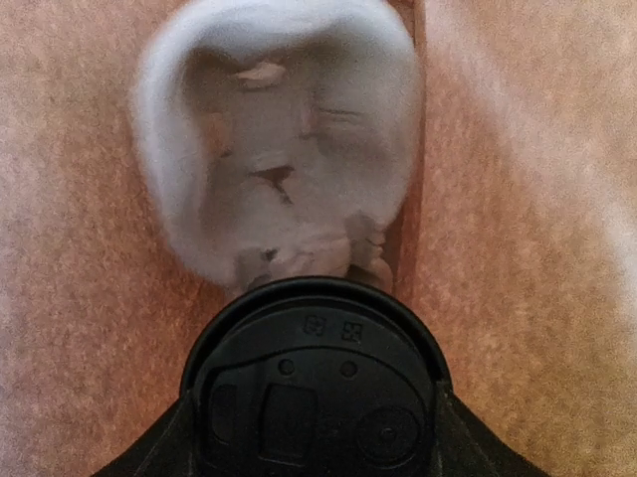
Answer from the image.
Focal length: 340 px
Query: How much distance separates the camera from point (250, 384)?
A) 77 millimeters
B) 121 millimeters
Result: A)
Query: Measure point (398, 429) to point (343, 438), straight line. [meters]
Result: 0.013 meters.
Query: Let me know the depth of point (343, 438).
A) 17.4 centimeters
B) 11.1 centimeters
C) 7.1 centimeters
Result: C)
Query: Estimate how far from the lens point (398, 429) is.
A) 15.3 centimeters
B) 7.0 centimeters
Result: B)
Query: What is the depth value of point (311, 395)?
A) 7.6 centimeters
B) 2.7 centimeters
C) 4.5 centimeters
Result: A)
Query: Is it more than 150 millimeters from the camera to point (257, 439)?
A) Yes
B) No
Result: B)
